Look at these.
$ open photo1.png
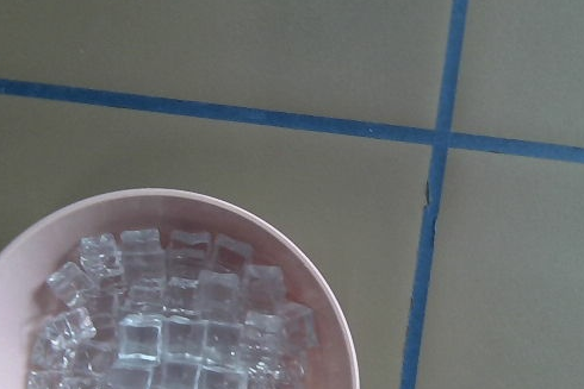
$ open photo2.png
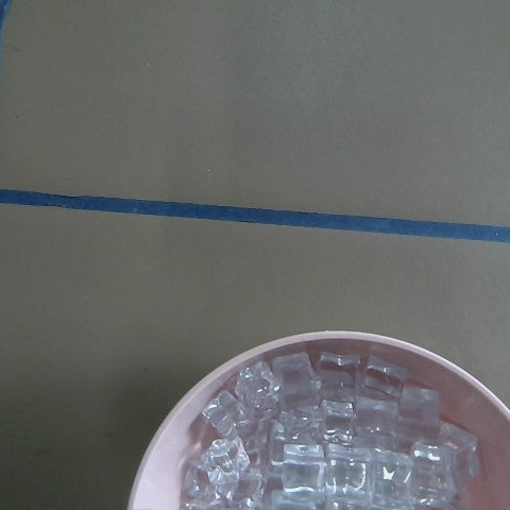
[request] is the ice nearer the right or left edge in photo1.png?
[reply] left
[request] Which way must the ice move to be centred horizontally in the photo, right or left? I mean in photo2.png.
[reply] left
